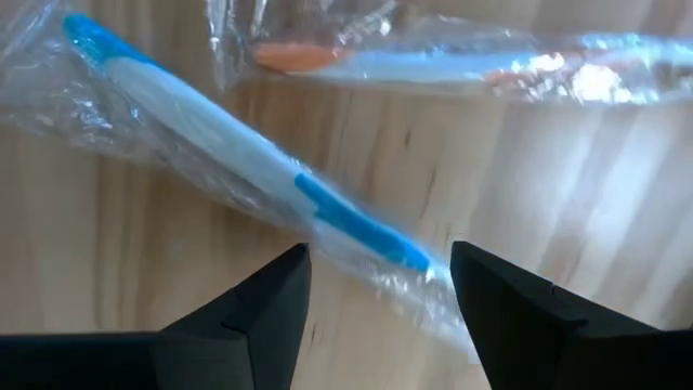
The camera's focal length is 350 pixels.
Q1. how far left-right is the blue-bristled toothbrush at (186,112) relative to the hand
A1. Around 5.1 cm left.

